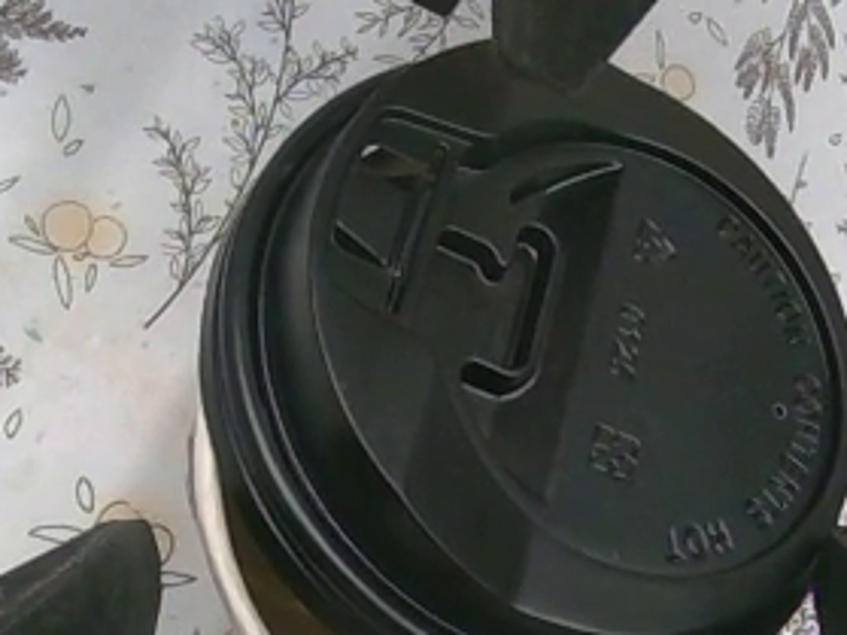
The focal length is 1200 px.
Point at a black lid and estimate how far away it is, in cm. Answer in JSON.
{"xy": [532, 399], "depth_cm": 13.5}
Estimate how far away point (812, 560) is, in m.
0.148
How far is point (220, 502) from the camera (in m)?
0.136
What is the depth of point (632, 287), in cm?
14.6
